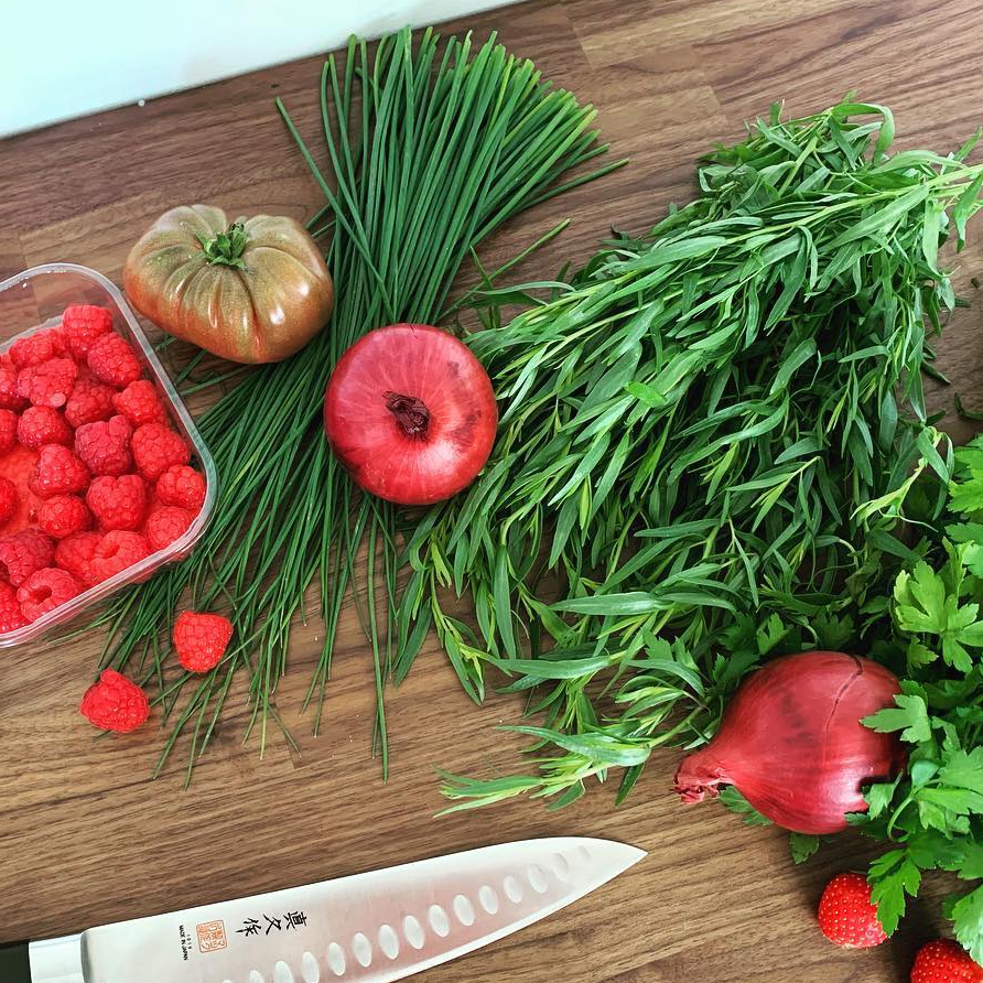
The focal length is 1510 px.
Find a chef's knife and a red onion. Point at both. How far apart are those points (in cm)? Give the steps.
Chef's knife: at (220, 951), depth ≈ 54.6 cm
Red onion: at (800, 741), depth ≈ 52.1 cm
Gap across the image ≈ 21.8 cm
Depth gap = 54.6 - 52.1 = 2.5 cm
Straight-line distance = √(gap across the image² + depth gap²) = √(21.8² + 2.5²) = 21.9 cm
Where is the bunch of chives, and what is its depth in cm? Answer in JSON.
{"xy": [388, 265], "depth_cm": 61.3}
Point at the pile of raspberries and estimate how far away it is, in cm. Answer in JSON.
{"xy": [42, 466], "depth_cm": 56.8}
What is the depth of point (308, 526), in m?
0.589
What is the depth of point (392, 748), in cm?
58.2
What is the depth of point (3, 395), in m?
0.583
